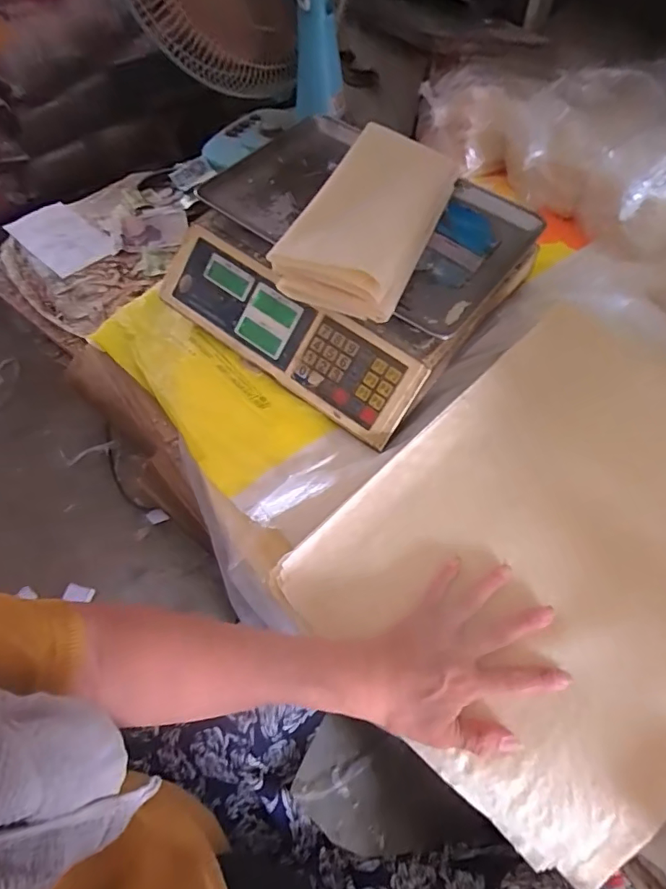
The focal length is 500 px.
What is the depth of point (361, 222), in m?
0.467
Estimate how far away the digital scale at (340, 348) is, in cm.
56.9
